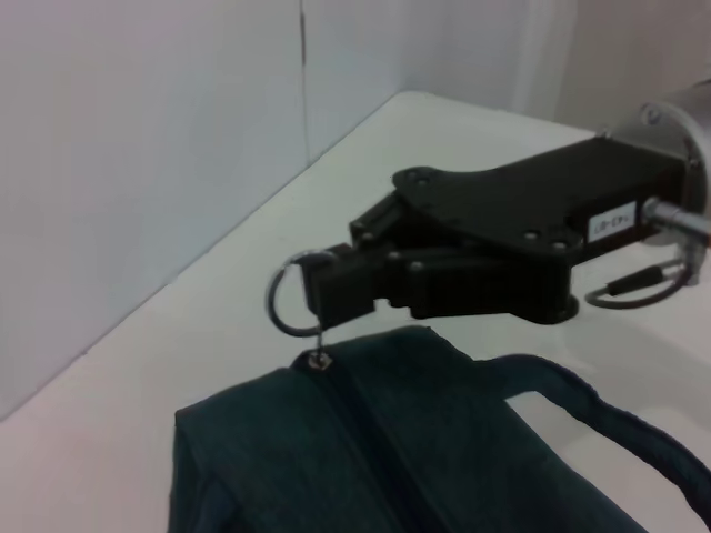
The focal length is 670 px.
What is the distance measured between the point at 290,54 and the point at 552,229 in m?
0.409

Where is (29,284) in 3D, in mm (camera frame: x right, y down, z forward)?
(-189, 9, 405)

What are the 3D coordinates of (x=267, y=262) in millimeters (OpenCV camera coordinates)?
(-66, -6, 549)

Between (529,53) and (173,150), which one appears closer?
(173,150)

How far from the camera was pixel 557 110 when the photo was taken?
164.9cm

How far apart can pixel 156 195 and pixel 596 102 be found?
54.19 inches

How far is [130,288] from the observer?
1.596 ft

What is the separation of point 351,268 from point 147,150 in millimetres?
290

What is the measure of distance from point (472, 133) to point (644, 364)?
1.104 feet

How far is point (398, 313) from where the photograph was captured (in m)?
0.512

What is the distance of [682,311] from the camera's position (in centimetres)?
52.1

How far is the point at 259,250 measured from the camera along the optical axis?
56.1cm

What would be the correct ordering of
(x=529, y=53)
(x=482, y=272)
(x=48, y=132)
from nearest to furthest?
(x=482, y=272), (x=48, y=132), (x=529, y=53)

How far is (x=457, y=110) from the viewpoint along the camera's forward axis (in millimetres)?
767

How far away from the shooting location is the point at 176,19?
1.427 ft

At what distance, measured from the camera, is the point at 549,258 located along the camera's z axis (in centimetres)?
19.6

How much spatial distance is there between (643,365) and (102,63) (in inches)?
15.85

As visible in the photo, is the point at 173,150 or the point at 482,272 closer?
the point at 482,272

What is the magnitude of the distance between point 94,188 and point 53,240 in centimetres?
4.1

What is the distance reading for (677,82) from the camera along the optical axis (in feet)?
4.958

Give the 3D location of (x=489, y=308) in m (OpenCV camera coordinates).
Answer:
(0.044, 0.012, 0.211)

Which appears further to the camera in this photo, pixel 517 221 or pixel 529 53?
pixel 529 53

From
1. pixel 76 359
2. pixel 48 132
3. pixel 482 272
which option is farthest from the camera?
pixel 76 359
